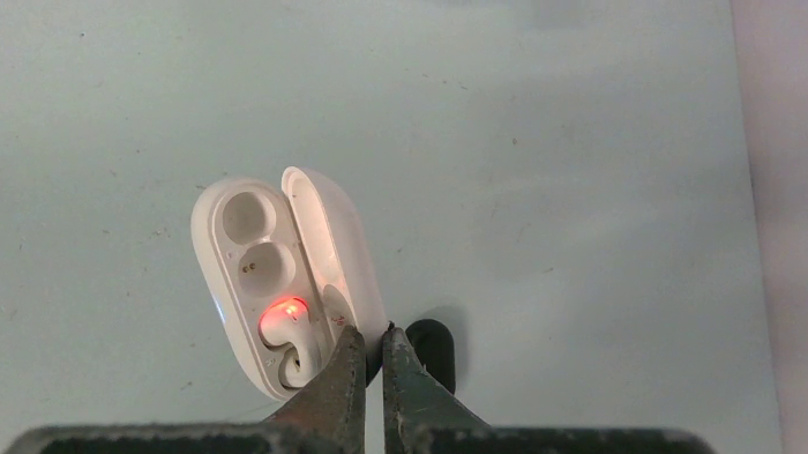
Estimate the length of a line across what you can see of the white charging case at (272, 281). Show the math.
Real size ~ 4.4 cm
Edges: (216, 304), (366, 246)
Size in pixels = sqrt((366 - 216)**2 + (304 - 246)**2) = 161 px
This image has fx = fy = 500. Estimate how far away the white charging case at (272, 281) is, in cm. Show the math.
Depth = focal length * real size / size in pixels = 500 * 4.4 / 161 = 13.7 cm
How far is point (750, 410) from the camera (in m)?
0.47
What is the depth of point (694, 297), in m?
0.45
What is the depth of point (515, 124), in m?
0.38
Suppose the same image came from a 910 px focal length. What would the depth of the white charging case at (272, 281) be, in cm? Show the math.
Depth = focal length * real size / size in pixels = 910 * 4.4 / 161 = 24.9 cm
